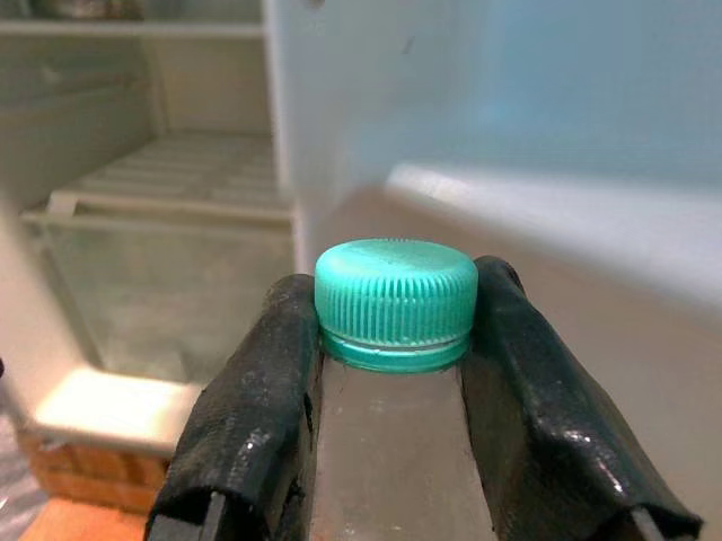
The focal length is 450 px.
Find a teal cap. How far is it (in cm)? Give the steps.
Position in the image: (395, 298)
Edges: (316, 306), (474, 306)
Apparent span = 474 − 316 = 158 px
Actual span ≈ 2.7 cm
Distance = focal length × actual span / apparent span = 450 × 2.7 / 158 = 7.7 cm
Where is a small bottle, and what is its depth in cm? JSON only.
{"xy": [412, 318], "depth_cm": 7.2}
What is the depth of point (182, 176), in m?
0.487
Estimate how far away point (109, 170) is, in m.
0.511
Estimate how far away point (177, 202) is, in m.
0.435
